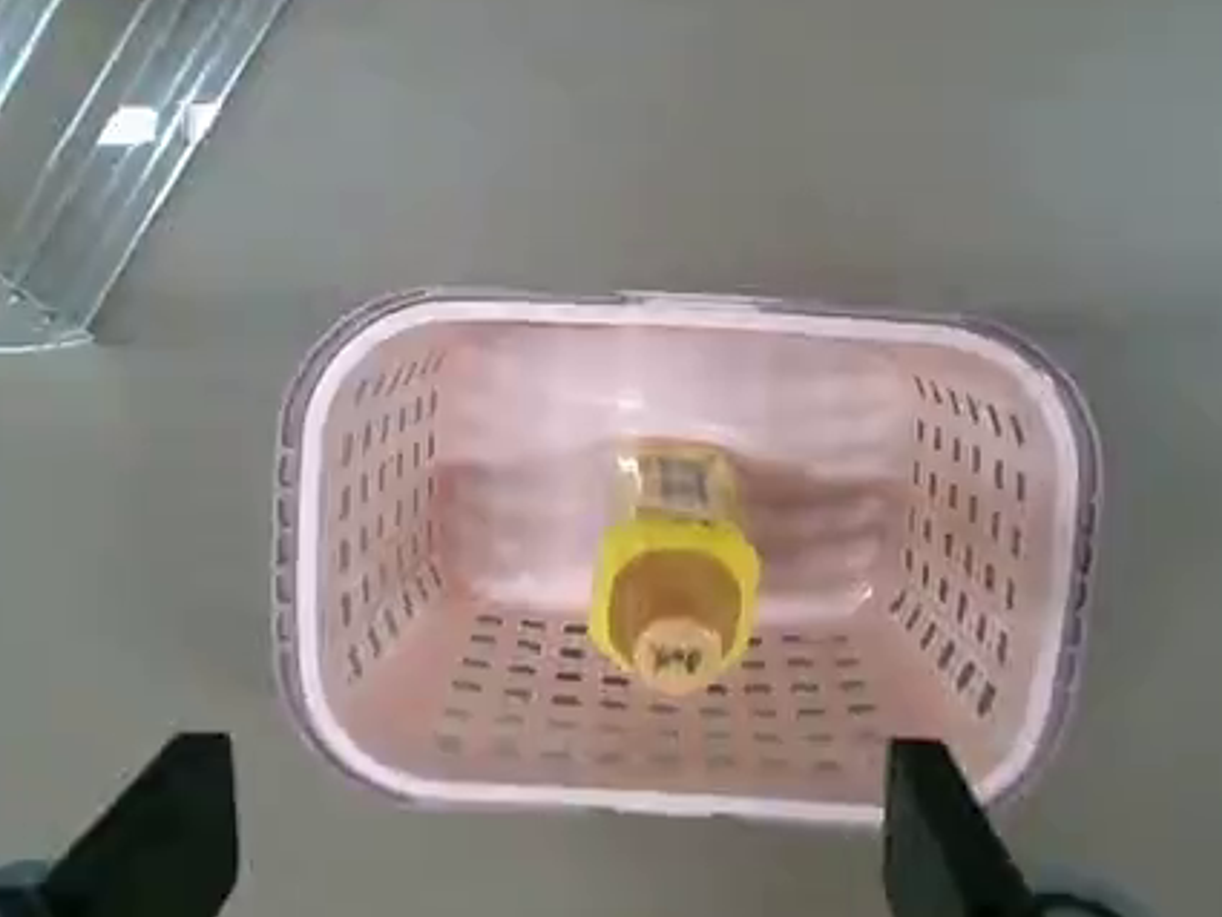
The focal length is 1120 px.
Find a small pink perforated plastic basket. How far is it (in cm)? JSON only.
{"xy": [912, 455], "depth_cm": 55.4}
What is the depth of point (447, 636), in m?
0.536
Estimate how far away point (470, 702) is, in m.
0.489
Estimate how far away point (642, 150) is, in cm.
56.0
